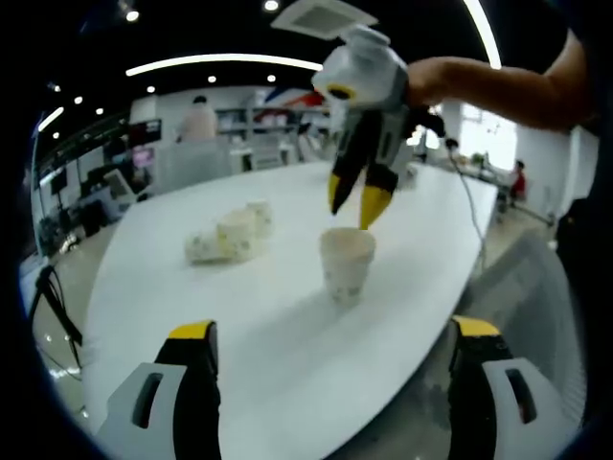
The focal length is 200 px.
What is the distance between the camera and the point at (227, 293)? Measure in mm. Roughly is fine.
=> 287
Which lies at a shorter distance from the camera: the point at (244, 203) or the smooth white tabletop located at (286, 364)?
=> smooth white tabletop located at (286, 364)
For this photo, is the point at (283, 400) or the point at (260, 84) closer to the camera?
=> point at (283, 400)
Depth reading at the point at (264, 161)? Measure in mm. Roughly is fine.
=> 2812
